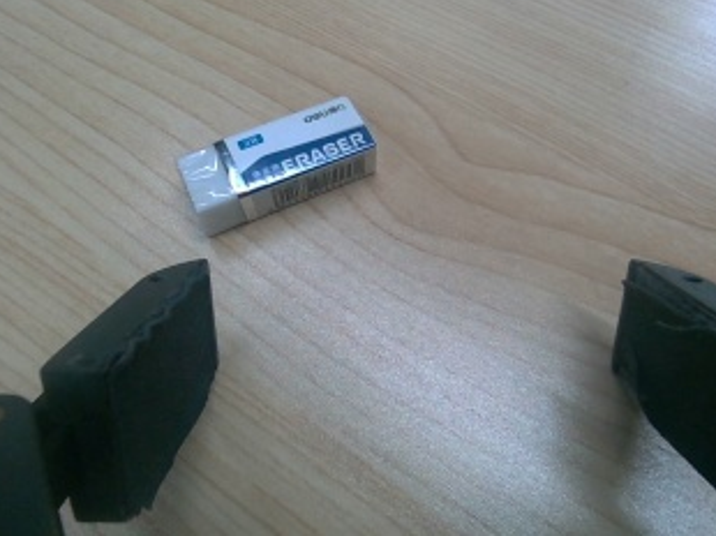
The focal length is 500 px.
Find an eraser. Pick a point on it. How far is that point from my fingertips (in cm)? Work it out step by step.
Where the fingertips would meet: at (410, 287), depth ≈ 11.2 cm
Eraser: at (276, 165), depth ≈ 11.5 cm
Forward = object depth − fingertip depth = 11.5 − 11.2 = 0.3 cm
Right of the fingertips ≈ -3.0 cm
Down from the fingertips ≈ -2.8 cm
Total distance = √(forward² + right² + down²) = √(0.3² + (-3.0)² + (-2.8)²) = 4.1 cm
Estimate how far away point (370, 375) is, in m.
0.103
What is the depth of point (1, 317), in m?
0.108
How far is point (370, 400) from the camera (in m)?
0.100
